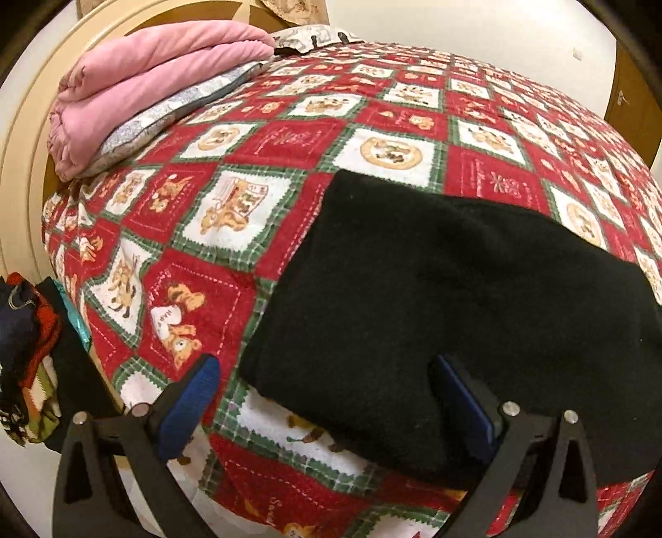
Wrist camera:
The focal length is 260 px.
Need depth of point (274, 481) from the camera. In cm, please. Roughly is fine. 10 centimeters
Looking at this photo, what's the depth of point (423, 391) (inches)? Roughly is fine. 3 inches
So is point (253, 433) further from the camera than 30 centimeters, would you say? no
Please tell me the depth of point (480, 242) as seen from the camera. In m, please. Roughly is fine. 0.10 meters
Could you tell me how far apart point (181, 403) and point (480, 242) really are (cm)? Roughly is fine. 14 centimeters
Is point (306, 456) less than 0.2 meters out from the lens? yes
